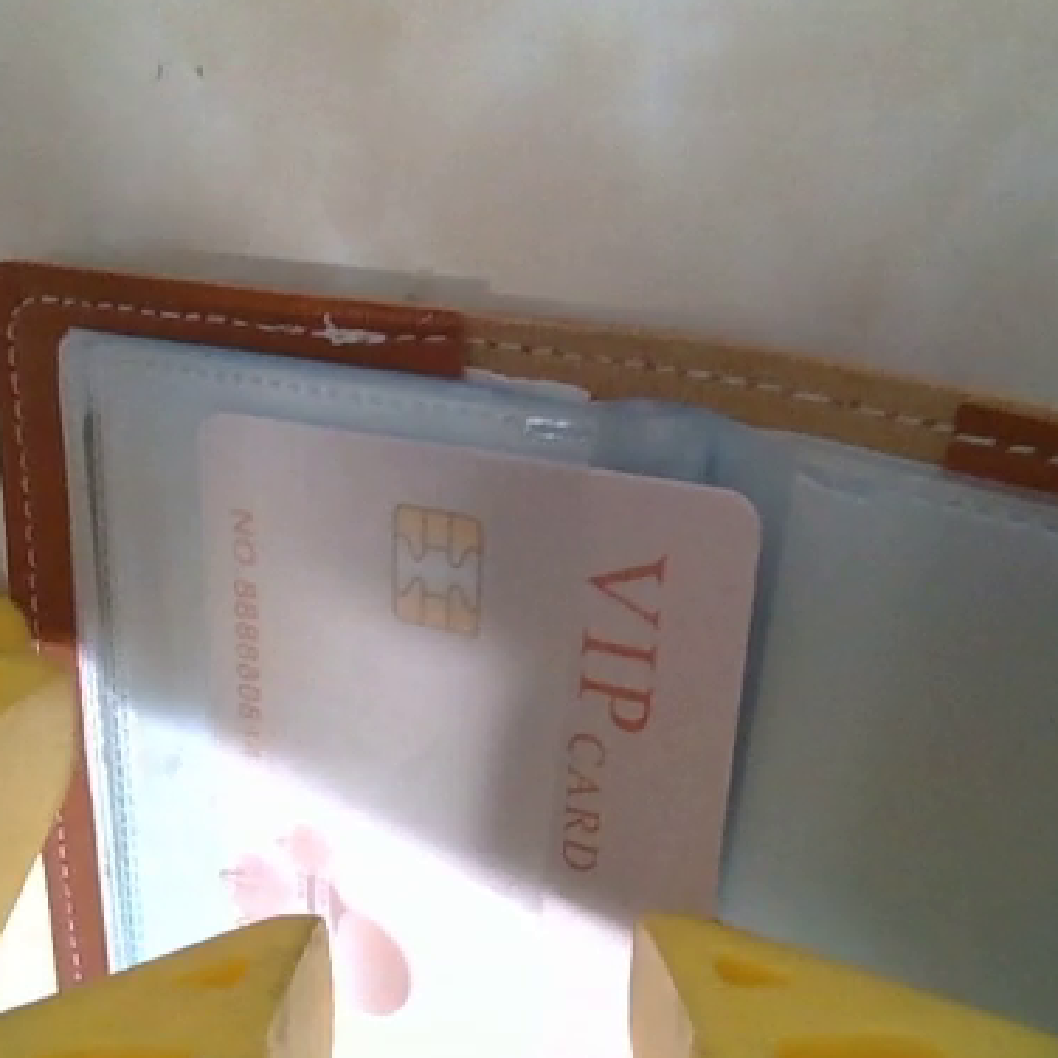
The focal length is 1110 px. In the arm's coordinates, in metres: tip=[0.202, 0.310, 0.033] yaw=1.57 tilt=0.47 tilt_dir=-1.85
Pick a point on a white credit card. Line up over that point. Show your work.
White credit card: pixel (479, 651)
Going straight down, the gripper lands at: (553, 868)
Offset right in the image ~ -0.008 m
Offset up in the image ~ 0.021 m
Image right, in the arm's axes = (cos(yaw), sin(yaw)) = (cos(1.57), sin(1.57)) = (0.001, 1.000)
Image up, in the arm's axes = (-sin(yaw), cos(yaw)) = (-1.000, 0.001)
Move = offset right * image right + offset up * image up = -0.008 * (0.001, 1.000) + 0.021 * (-1.000, 0.001) = (-0.021, -0.008) m
Target = tip + move = (0.202, 0.310) + (-0.021, -0.008) = (0.181, 0.302) m
Length of the move = sqrt((-0.021)**2 + (-0.008)**2) = 0.022 m
Lined up before the move (within 0.02 m)? 0.022 >= 0.02, so no
